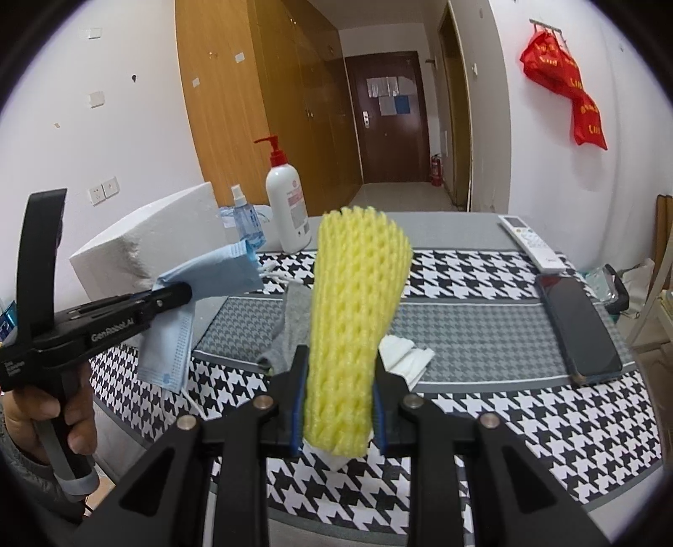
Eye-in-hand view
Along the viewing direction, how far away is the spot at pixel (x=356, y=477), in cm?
Depth: 14.2 cm.
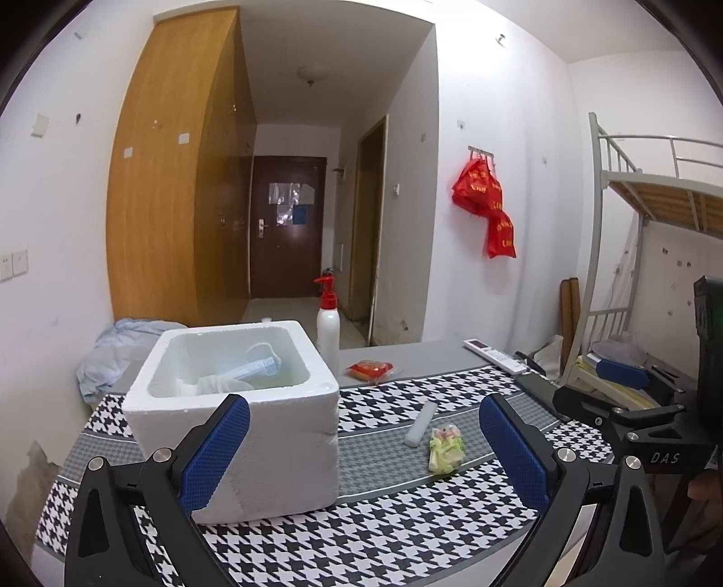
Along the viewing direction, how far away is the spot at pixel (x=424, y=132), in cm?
Depth: 141.3 cm.
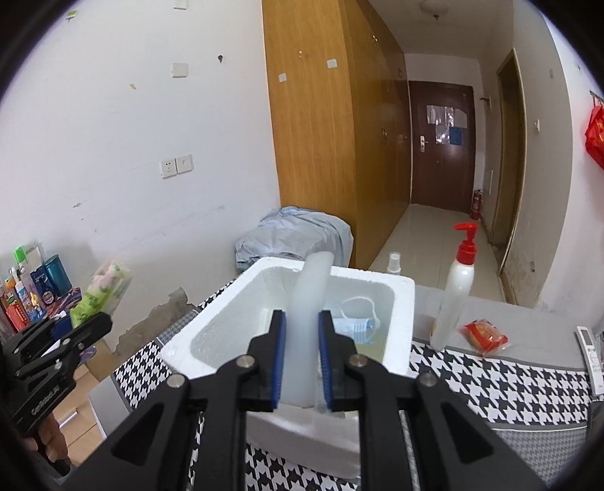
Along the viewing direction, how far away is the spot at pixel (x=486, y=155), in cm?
Depth: 231.5 cm.
